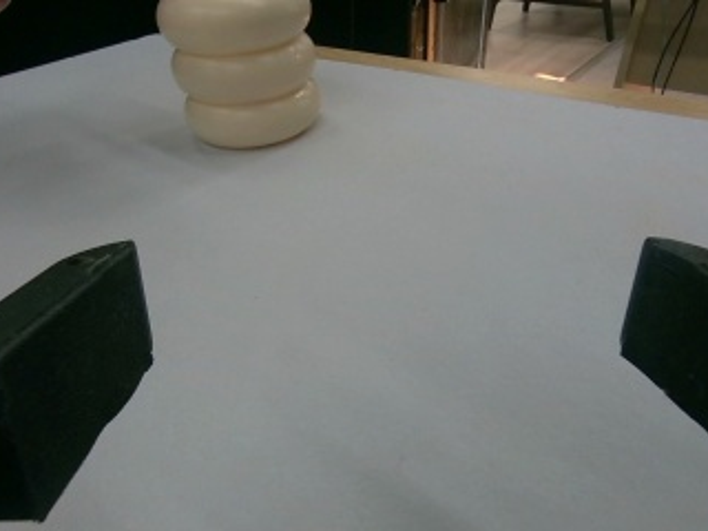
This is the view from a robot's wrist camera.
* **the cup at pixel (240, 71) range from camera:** 31.0 cm.
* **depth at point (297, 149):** 34.2 cm.
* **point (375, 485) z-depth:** 14.7 cm.
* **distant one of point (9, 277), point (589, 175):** Point (589, 175).
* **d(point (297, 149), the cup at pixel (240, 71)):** 6.3 cm.
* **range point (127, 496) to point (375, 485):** 7.8 cm.
